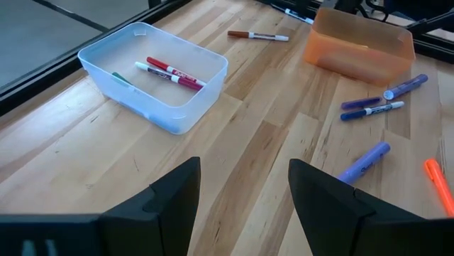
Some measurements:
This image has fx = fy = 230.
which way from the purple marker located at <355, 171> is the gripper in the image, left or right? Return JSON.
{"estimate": "left"}
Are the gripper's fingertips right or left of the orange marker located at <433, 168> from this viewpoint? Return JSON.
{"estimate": "left"}
